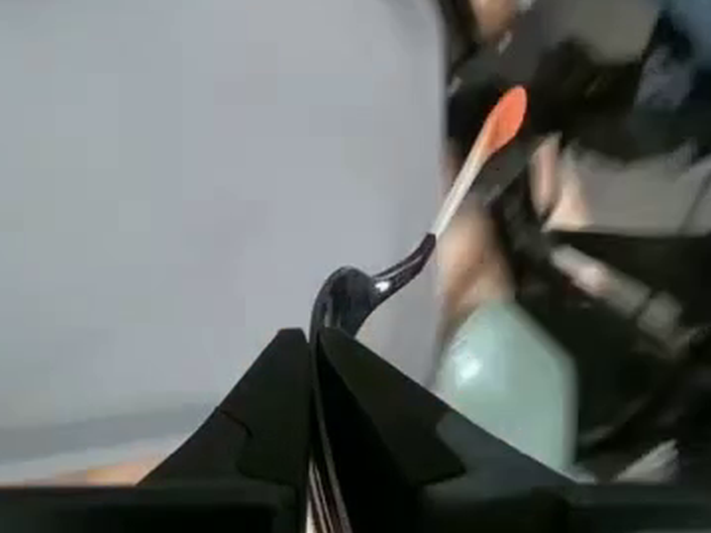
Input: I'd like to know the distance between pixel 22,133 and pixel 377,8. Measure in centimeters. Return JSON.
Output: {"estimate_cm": 31.5}
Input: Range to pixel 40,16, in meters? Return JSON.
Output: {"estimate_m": 0.310}
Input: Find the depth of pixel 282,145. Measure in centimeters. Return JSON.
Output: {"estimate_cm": 44.2}
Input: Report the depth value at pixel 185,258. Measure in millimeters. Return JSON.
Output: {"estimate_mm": 382}
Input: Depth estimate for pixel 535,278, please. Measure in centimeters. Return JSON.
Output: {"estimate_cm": 67.1}
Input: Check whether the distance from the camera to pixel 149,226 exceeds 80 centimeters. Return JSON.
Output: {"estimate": false}
